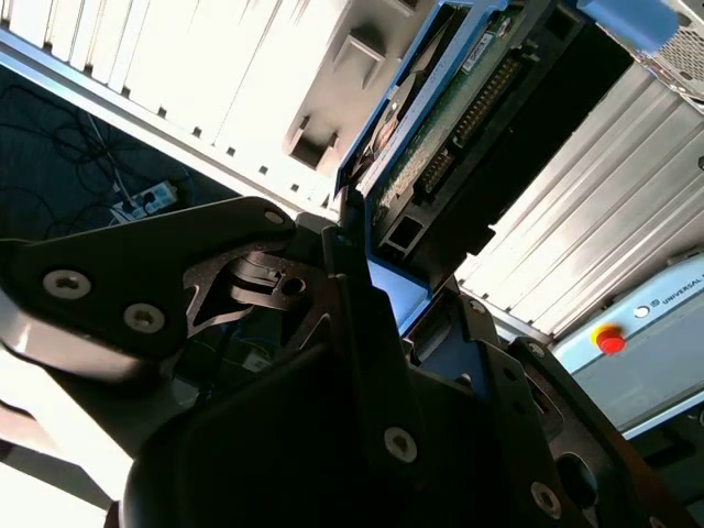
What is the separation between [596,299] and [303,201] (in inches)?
15.62

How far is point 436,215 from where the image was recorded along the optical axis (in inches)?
4.88

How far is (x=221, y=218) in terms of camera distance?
10.1cm

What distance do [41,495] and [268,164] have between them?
36.3 cm

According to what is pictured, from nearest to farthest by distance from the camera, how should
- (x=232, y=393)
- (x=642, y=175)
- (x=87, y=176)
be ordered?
1. (x=232, y=393)
2. (x=642, y=175)
3. (x=87, y=176)

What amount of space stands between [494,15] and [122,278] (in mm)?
121

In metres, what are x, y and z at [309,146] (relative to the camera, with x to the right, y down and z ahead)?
(-0.042, -0.119, 0.451)

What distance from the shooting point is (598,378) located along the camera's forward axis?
1.941ft

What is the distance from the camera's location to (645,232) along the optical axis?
506 mm

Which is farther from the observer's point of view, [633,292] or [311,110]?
[633,292]

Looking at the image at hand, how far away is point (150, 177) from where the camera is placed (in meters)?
1.38

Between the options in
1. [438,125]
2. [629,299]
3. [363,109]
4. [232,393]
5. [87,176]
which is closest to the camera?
[232,393]

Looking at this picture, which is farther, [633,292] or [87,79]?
[633,292]

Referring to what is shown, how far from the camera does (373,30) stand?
398 mm

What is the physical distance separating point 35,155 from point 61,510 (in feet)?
4.43

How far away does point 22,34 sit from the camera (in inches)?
16.46

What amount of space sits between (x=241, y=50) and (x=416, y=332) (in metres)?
0.39

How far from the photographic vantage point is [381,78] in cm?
41.9

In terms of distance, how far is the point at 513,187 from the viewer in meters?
0.12

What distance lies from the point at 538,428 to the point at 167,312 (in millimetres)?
75

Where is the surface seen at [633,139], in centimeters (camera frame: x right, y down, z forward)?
(29.5, -12.8, 44.9)

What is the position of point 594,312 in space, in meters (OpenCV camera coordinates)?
(0.318, 0.067, 0.563)

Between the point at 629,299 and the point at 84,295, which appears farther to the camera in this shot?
the point at 629,299
